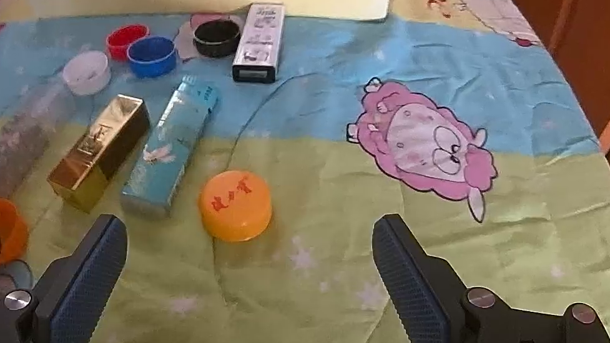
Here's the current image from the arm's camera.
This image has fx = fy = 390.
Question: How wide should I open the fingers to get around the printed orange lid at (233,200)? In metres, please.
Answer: The printed orange lid at (233,200): about 0.028m.

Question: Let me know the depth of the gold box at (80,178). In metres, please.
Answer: 0.153m from the camera.

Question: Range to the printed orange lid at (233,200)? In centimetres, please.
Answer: Maybe 14.9cm.

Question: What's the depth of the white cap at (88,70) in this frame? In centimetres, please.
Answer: I'd estimate 22.5cm.

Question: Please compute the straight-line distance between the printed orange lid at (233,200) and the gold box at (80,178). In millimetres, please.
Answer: The distance is about 67mm.

